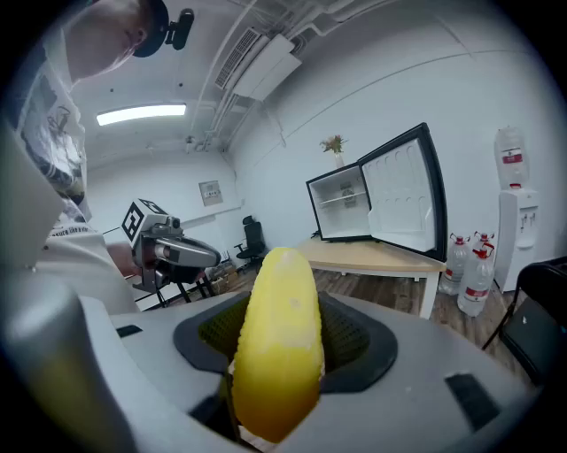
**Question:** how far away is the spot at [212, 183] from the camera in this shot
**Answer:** 281.3 cm or so.

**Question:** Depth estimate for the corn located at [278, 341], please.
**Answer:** It's roughly 6.2 cm from the lens.

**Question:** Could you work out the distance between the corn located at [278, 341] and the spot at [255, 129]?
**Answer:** Looks like 287.9 cm.

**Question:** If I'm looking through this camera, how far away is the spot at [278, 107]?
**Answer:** The spot at [278, 107] sits about 167.8 cm away.

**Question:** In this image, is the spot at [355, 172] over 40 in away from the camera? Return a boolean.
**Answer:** false

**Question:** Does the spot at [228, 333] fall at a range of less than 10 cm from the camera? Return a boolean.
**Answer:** true

